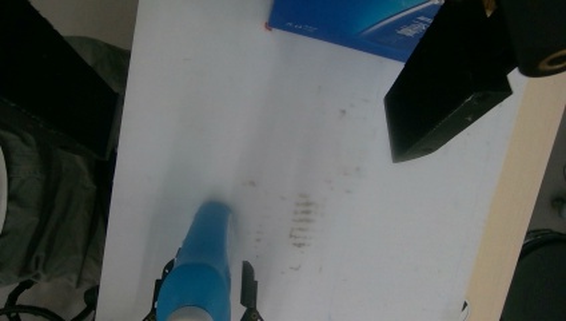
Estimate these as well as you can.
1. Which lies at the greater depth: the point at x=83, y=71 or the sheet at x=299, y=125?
The sheet at x=299, y=125, by depth.
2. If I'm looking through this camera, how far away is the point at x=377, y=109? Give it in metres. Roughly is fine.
Roughly 0.37 m from the viewpoint.
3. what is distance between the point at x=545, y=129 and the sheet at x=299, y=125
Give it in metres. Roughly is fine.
That's roughly 0.37 m.
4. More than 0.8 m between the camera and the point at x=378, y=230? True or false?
false
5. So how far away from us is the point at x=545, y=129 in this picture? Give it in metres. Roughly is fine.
It's 0.42 m away.
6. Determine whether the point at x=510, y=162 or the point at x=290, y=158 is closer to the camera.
It looks like the point at x=290, y=158 is nearer.
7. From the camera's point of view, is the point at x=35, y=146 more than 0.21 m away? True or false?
true
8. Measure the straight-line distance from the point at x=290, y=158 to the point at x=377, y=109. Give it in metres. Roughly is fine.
Best guess: 0.13 m.
